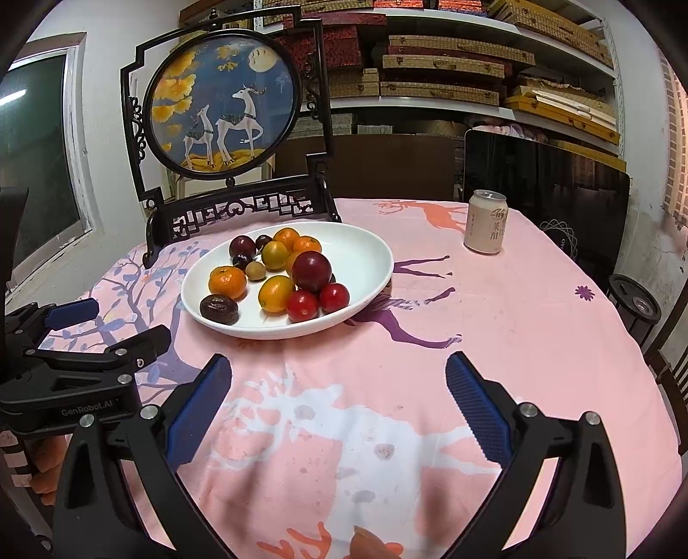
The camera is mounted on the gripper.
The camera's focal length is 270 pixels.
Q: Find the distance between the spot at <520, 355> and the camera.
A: 19.8 cm.
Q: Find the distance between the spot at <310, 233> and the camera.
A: 40.8 cm.
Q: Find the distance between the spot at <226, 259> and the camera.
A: 36.2 cm.
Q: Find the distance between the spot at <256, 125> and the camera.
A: 40.7 cm.
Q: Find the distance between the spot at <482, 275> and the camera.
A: 31.4 cm.
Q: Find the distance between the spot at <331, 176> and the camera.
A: 114.4 cm.
